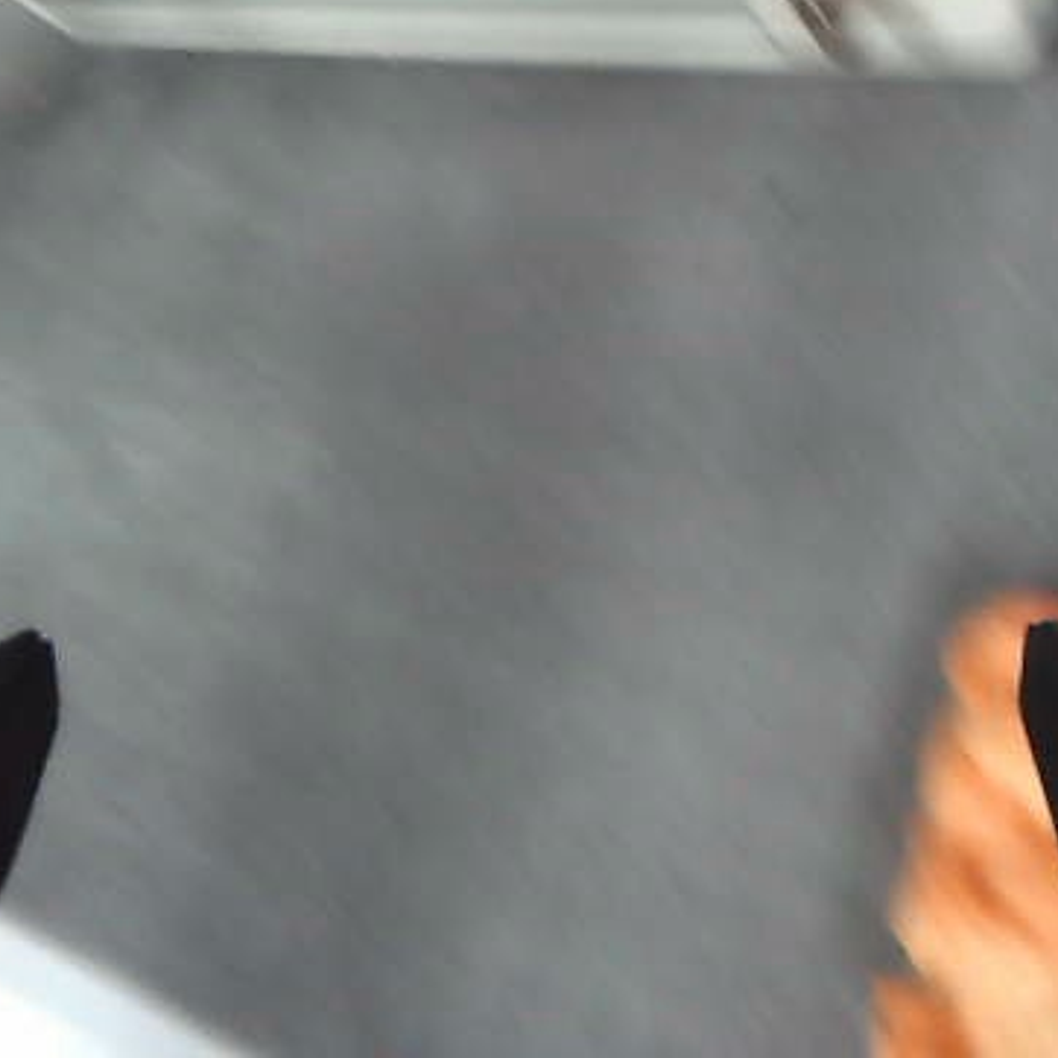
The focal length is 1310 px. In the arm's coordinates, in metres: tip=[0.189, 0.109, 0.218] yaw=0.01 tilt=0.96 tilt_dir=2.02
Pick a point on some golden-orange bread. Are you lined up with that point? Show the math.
Golden-orange bread: pixel (919, 1012)
Going straight down, the gripper lands at: (988, 852)
Offset right in the picture ≈ -0.020 m
Offset up in the picture ≈ -0.028 m
Picture right, in the arm's axes = (cos(yaw), sin(yaw)) = (cos(0.01), sin(0.01)) = (1.000, 0.010)
Picture up, in the arm's axes = (-sin(yaw), cos(yaw)) = (-0.010, 1.000)
Move = offset right · picture right + offset up · picture up = -0.020 · (1.000, 0.010) + (-0.028) · (-0.010, 1.000) = (-0.020, -0.028) m
Goal = tip + move = (0.189, 0.109) + (-0.020, -0.028) = (0.169, 0.081) m
Length of the move = √((-0.020)² + (-0.028)²) = 0.034 m
Lined up (within 0.02 m)? 0.034 ≥ 0.02, so no
